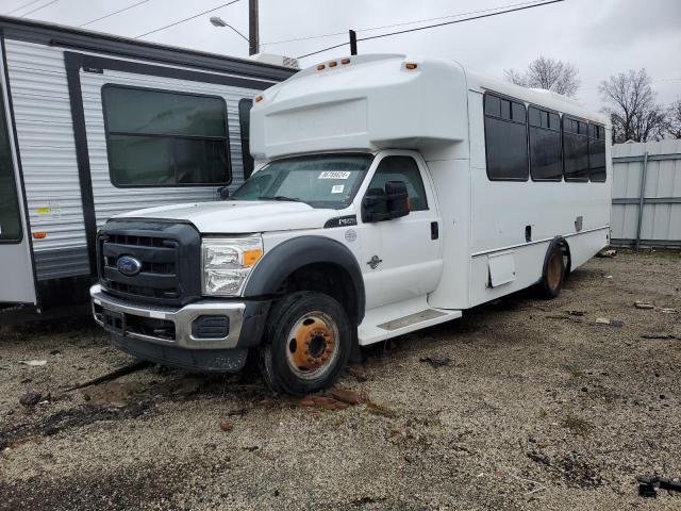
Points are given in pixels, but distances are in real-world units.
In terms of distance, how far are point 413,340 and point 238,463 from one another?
3.00 m

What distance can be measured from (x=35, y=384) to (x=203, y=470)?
2359 mm

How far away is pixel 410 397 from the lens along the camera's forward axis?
4.41 m

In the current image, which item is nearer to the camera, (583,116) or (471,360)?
(471,360)

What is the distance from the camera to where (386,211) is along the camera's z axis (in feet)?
15.8

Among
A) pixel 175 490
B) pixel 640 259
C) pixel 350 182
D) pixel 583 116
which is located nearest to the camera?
pixel 175 490

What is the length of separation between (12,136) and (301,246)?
324cm

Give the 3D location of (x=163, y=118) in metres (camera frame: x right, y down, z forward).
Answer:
(-2.06, -1.59, 6.21)

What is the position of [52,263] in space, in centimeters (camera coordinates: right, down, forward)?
(-293, 8, 543)

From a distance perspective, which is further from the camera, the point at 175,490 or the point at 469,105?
the point at 469,105

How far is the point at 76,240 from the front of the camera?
18.3 ft

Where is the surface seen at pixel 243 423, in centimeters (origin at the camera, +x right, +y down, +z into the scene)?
(-72, 125, 397)

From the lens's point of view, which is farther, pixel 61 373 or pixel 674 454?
pixel 61 373

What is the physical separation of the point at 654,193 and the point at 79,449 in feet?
45.1

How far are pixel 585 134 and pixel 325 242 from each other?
20.3 ft

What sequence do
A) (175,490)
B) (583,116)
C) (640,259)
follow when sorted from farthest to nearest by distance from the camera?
(640,259) → (583,116) → (175,490)

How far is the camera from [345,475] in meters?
3.30

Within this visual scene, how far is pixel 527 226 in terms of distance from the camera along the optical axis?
22.5ft

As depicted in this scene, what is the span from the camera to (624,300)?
7855 millimetres

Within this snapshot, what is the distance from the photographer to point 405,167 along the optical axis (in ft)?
17.7

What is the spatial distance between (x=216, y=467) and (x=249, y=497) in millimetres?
406

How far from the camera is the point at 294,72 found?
7.56m

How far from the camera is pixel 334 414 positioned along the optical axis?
4113 mm
